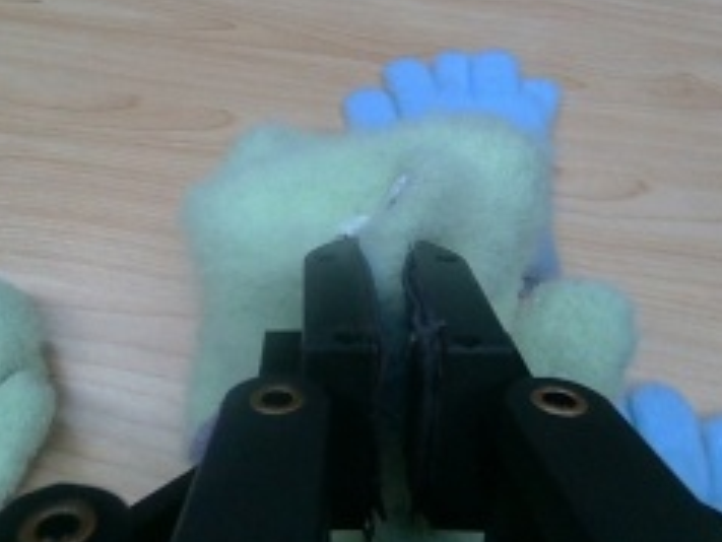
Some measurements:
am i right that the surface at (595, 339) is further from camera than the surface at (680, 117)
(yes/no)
No
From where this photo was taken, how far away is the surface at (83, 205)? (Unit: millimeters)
~238 millimetres
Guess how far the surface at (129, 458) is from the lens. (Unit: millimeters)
~186 millimetres
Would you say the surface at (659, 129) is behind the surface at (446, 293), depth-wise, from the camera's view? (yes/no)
Yes
